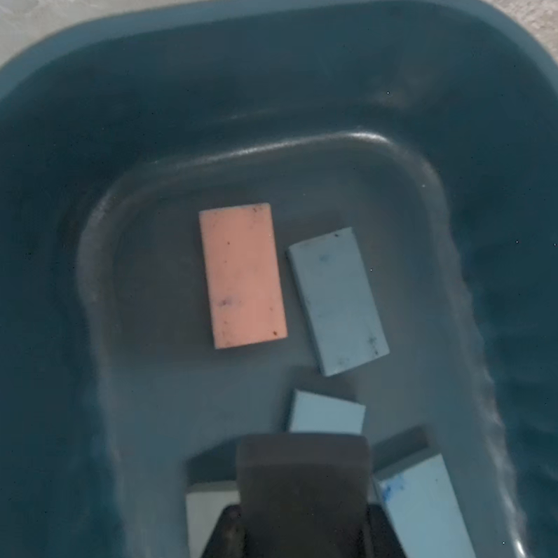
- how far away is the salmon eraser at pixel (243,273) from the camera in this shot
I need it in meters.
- 0.158m
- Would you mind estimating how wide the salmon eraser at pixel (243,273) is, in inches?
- 0.9in
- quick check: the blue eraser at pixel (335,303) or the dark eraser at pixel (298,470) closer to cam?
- the dark eraser
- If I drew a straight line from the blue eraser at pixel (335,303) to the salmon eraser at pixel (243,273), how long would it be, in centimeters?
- 3.3cm
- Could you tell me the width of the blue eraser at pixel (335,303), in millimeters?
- 25mm
